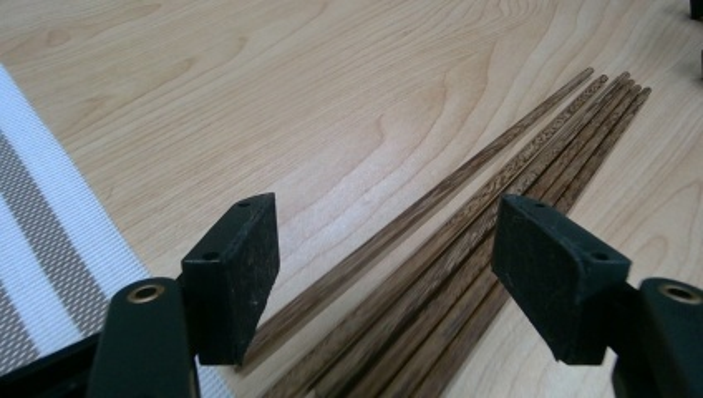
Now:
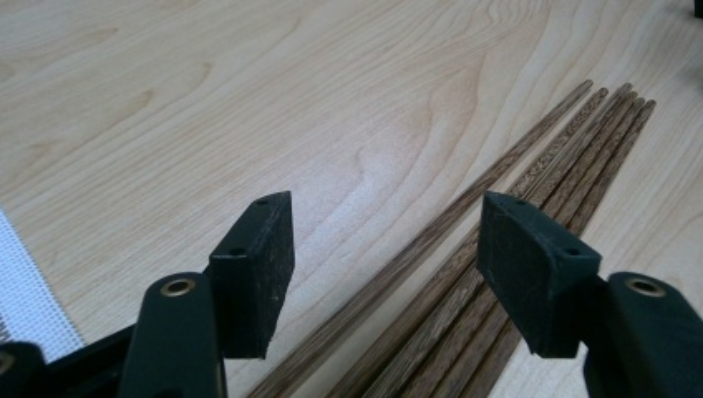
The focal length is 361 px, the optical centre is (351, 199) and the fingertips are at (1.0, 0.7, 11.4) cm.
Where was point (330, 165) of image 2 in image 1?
[354, 128]
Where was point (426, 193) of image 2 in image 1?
[441, 155]
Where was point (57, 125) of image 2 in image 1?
[109, 83]
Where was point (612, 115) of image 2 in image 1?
[611, 98]
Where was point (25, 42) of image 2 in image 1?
[79, 12]
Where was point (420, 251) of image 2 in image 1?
[435, 200]
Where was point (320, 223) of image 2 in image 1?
[346, 174]
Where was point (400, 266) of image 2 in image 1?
[417, 211]
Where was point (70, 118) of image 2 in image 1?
[121, 78]
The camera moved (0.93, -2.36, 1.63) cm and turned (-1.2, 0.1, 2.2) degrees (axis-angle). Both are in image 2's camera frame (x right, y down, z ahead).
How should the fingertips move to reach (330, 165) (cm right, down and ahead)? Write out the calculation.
In image 1: (354, 128)
Lens distortion: small
With the camera's turn undone = (354, 128) rotated by (1.2, -0.1, -2.2) degrees = (350, 120)
Shift in y = 120 - 165 = -45 px
Pixels from centre = 120 - 199 = -79 px
Depth = (focal length × move down - pixels from centre × move ahead) / shift = (361 × (-2.36) - (-79) × 1.63) / (-45) = (-851.96 - (-128.77)) / (-45) = -723.19 / (-45) = 16.1 cm
Right of the camera = (x - centre x) × depth / focal length = (330 - 351) × 16.1 / 361 = -0.9 cm
Down from the camera = (y - centre y) × depth / focal length = (165 - 199) × 16.1 / 361 = -1.5 cm
Offset = (right, down, depth) - fingertips = (-0.9, -1.5, 16.1) - (1.0, 0.7, 11.4) = (-1.9, -2.2, 4.7) cm
Would closing now pinch that exact spot? no
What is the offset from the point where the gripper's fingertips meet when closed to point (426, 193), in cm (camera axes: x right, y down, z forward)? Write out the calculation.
In image 1: (441, 155)
Lens distortion: small
With the camera's turn undone = (441, 155) rotated by (1.2, -0.1, -2.2) degrees = (439, 144)
Shift in y = 144 - 193 = -49 px
Pixels from centre = 144 - 199 = -55 px
Depth = (focal length × move down - pixels from centre × move ahead) / shift = (361 × (-2.36) - (-55) × 1.63) / (-49) = (-851.96 - (-89.65)) / (-49) = -762.31 / (-49) = 15.6 cm
Right of the camera = (x - centre x) × depth / focal length = (426 - 351) × 15.6 / 361 = 3.2 cm
Down from the camera = (y - centre y) × depth / focal length = (193 - 199) × 15.6 / 361 = -0.3 cm
Offset = (right, down, depth) - fingertips = (3.2, -0.3, 15.6) - (1.0, 0.7, 11.4) = (2.2, -1.0, 4.2) cm
Would closing now pinch that exact spot? no
